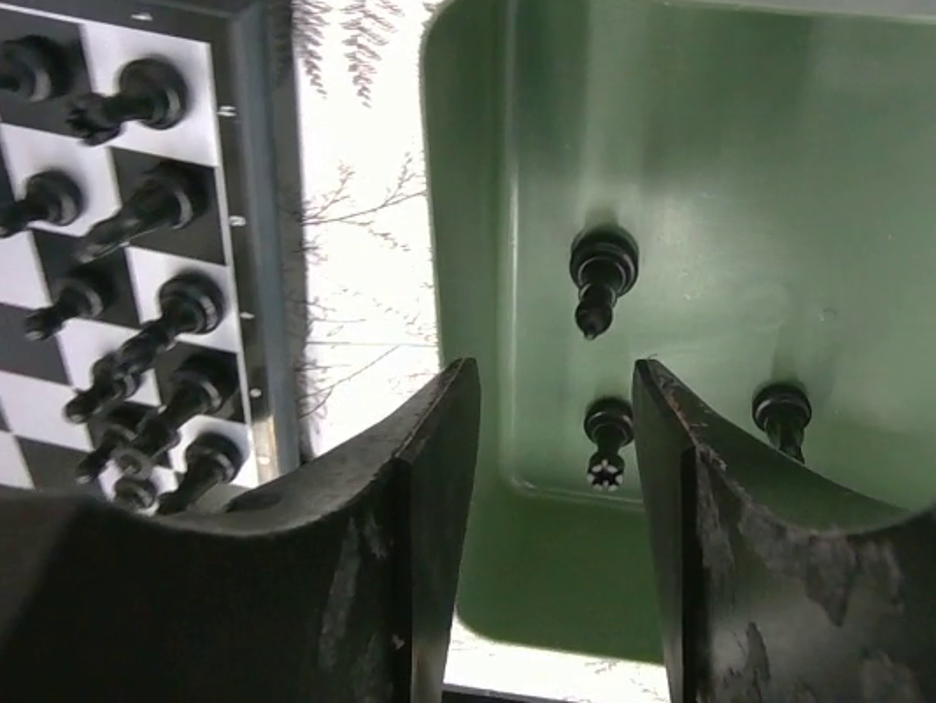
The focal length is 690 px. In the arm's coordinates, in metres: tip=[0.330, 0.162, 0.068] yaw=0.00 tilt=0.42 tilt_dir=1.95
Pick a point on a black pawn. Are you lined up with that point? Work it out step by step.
Black pawn: at (83, 291)
Spot straight below the gripper: (572, 305)
Gap right in the picture ≈ -0.149 m
Gap up in the picture ≈ -0.008 m, after correcting for the viewing angle (in raw pixels, the point is above the landing spot)
Picture right, in the arm's axes = (cos(yaw), sin(yaw)) = (cos(0.00), sin(0.00)) = (1.000, 0.000)
Picture up, in the arm's axes = (-sin(yaw), cos(yaw)) = (0.000, 1.000)
Move = gap right × picture right + gap up × picture up = -0.149 × (1.000, 0.000) + (-0.008) × (0.000, 1.000) = (-0.149, -0.008) m
New position = tip + move = (0.330, 0.162) + (-0.149, -0.008) = (0.181, 0.154) m
Distance to move = √((-0.149)² + (-0.008)²) = 0.149 m
Lined up (within 0.02 m)? 0.149 ≥ 0.02, so no
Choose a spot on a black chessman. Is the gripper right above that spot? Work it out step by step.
Black chessman: at (149, 97)
Spot straight below the gripper: (572, 305)
Gap right in the picture ≈ -0.103 m
Gap up in the picture ≈ 0.052 m
Picture right, in the arm's axes = (cos(yaw), sin(yaw)) = (cos(0.00), sin(0.00)) = (1.000, 0.000)
Picture up, in the arm's axes = (-sin(yaw), cos(yaw)) = (0.000, 1.000)
Move = gap right × picture right + gap up × picture up = -0.103 × (1.000, 0.000) + 0.052 × (0.000, 1.000) = (-0.103, 0.052) m
New position = tip + move = (0.330, 0.162) + (-0.103, 0.052) = (0.227, 0.214) m
Distance to move = √((-0.103)² + 0.052²) = 0.115 m
Lined up (within 0.02 m)? 0.115 ≥ 0.02, so no
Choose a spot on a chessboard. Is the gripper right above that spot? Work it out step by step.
Chessboard: at (141, 141)
Spot straight below the gripper: (572, 305)
Gap right in the picture ≈ -0.117 m
Gap up in the picture ≈ 0.038 m
Picture right, in the arm's axes = (cos(yaw), sin(yaw)) = (cos(0.00), sin(0.00)) = (1.000, 0.000)
Picture up, in the arm's axes = (-sin(yaw), cos(yaw)) = (0.000, 1.000)
Move = gap right × picture right + gap up × picture up = -0.117 × (1.000, 0.000) + 0.038 × (0.000, 1.000) = (-0.117, 0.038) m
New position = tip + move = (0.330, 0.162) + (-0.117, 0.038) = (0.213, 0.200) m
Distance to move = √((-0.117)² + 0.038²) = 0.123 m
Lined up (within 0.02 m)? 0.123 ≥ 0.02, so no
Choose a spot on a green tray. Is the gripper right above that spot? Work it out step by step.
Green tray: at (854, 169)
Spot straight below the gripper: (572, 305)
Gap right in the picture ≈ 0.070 m
Gap up in the picture ≈ 0.032 m
Picture right, in the arm's axes = (cos(yaw), sin(yaw)) = (cos(0.00), sin(0.00)) = (1.000, 0.000)
Picture up, in the arm's axes = (-sin(yaw), cos(yaw)) = (0.000, 1.000)
Move = gap right × picture right + gap up × picture up = 0.070 × (1.000, 0.000) + 0.032 × (0.000, 1.000) = (0.070, 0.032) m
New position = tip + move = (0.330, 0.162) + (0.070, 0.032) = (0.400, 0.194) m
Distance to move = √(0.070² + 0.032²) = 0.077 m
Lined up (within 0.02 m)? 0.077 ≥ 0.02, so no
